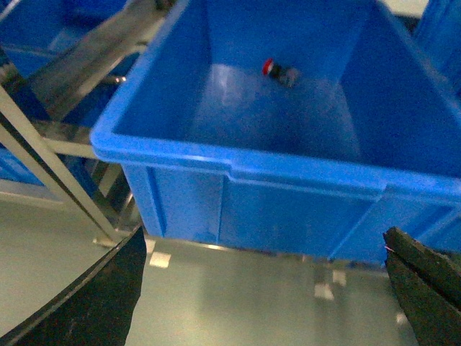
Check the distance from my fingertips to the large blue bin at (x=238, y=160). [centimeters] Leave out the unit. 13.6
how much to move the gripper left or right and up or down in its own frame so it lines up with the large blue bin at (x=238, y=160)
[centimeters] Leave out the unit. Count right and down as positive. -0.6, 3.4
